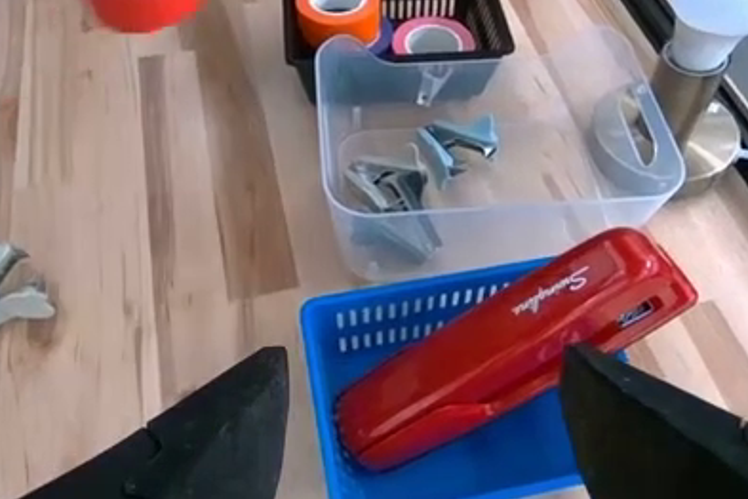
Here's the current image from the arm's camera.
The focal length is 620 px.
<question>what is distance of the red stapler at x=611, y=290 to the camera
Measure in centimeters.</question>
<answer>Measured from the camera, the red stapler at x=611, y=290 is 24.1 centimeters away.</answer>
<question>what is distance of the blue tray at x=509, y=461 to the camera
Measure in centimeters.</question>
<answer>Measured from the camera, the blue tray at x=509, y=461 is 32.6 centimeters away.</answer>
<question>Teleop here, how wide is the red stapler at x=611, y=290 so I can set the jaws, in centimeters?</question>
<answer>Side to side, the width of the red stapler at x=611, y=290 is about 4.9 centimeters.</answer>
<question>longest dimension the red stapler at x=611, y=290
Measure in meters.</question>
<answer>Based on the photo, the length of the red stapler at x=611, y=290 is estimated at 0.165 meters.</answer>
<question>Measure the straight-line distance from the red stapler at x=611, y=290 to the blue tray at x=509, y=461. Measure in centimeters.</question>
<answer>The blue tray at x=509, y=461 lies at a distance from the red stapler at x=611, y=290 of about 12.9 centimeters.</answer>
